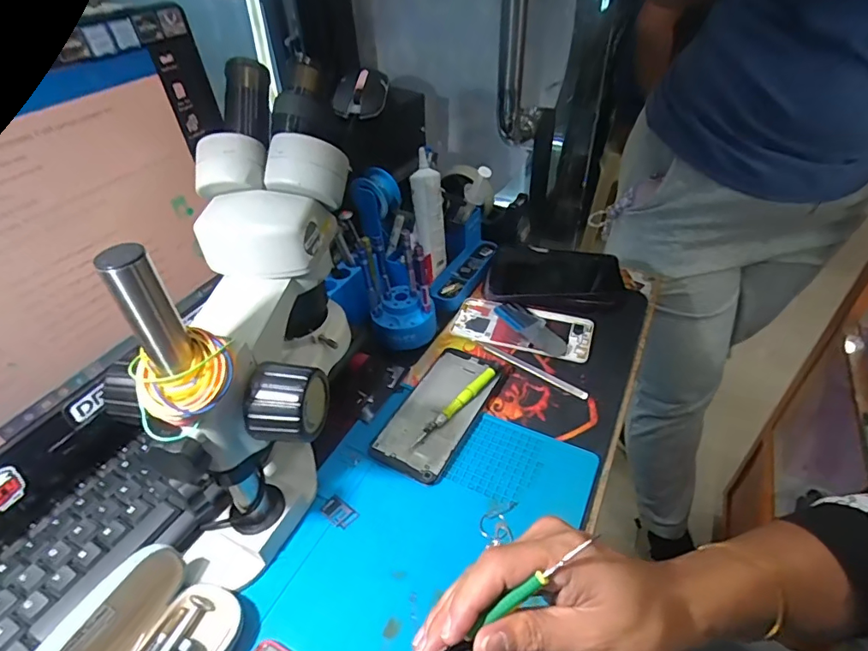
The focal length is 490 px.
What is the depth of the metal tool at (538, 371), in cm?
54.7
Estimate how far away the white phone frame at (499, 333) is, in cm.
59.9
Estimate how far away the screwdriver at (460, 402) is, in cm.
49.3
